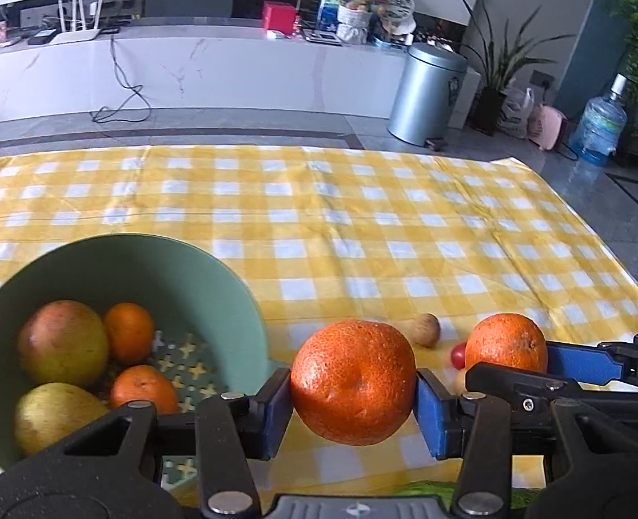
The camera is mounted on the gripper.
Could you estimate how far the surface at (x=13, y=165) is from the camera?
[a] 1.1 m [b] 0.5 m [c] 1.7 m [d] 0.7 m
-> b
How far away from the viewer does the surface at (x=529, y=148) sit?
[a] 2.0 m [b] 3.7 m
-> a
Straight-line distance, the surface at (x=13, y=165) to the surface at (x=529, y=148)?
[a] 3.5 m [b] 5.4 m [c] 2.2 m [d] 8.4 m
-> c
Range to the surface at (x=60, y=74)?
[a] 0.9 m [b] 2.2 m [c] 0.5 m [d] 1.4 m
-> d
